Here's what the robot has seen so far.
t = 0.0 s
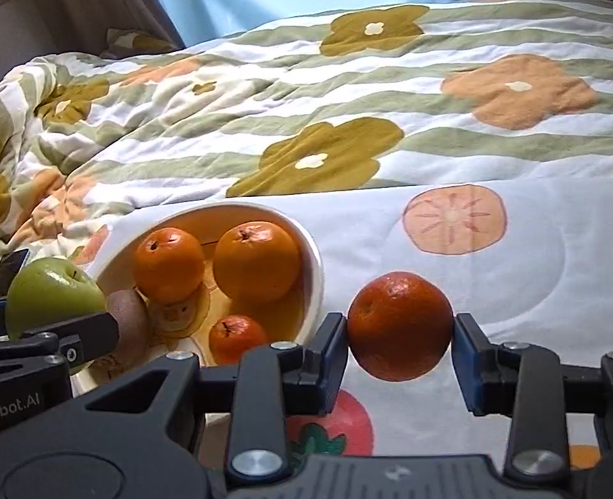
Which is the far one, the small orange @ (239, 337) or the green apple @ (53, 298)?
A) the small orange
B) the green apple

A

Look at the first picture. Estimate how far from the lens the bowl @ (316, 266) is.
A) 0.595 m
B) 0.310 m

B

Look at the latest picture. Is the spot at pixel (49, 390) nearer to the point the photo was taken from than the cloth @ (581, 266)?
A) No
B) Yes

B

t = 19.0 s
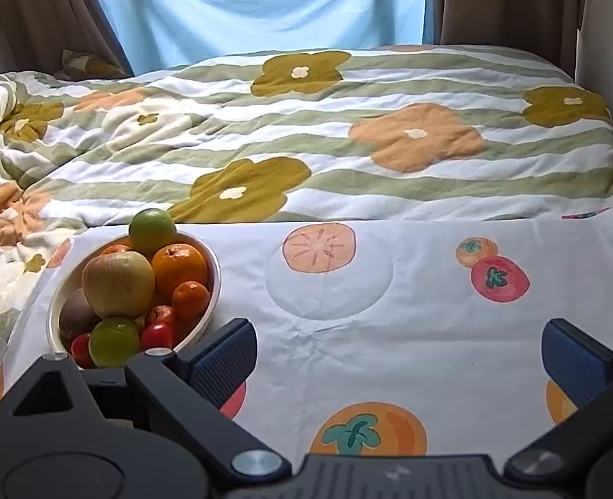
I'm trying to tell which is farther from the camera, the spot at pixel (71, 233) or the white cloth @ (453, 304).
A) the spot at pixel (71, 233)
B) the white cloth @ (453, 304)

A

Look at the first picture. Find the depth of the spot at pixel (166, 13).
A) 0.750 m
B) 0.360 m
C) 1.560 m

C

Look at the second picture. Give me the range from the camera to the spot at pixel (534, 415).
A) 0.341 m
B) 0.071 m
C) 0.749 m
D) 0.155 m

A

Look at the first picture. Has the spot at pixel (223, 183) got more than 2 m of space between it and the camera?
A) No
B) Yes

A

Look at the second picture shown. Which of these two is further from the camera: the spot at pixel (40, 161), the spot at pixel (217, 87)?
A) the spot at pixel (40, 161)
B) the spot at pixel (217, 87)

B

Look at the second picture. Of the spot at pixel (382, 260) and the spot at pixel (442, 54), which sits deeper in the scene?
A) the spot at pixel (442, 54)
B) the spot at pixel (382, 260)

A

